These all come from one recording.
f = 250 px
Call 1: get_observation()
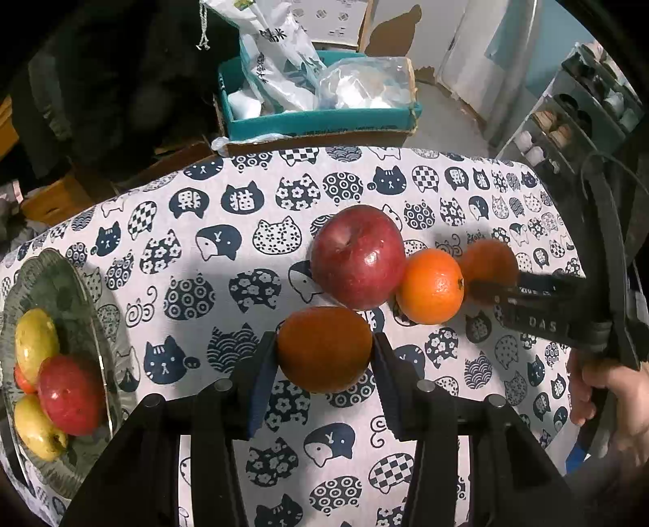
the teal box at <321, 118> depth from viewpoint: 32 centimetres
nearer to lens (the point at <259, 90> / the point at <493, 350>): the point at <493, 350>
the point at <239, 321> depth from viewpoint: 17 centimetres
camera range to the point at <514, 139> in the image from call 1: 76 centimetres
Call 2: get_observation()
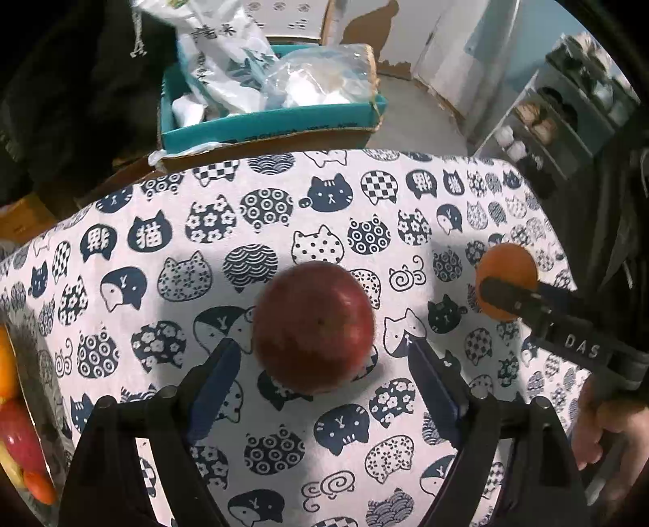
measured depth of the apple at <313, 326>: 12 centimetres
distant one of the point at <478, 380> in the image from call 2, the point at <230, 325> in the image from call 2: the point at <478, 380> in the image from call 2
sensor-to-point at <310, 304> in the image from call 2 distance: 12 centimetres
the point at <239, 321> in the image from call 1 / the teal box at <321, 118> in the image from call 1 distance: 32 centimetres
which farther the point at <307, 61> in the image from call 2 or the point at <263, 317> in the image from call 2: the point at <307, 61> in the image from call 2
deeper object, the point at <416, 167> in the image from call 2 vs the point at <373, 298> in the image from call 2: the point at <416, 167> in the image from call 2
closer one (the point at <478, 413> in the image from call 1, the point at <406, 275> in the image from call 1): the point at <478, 413> in the image from call 1
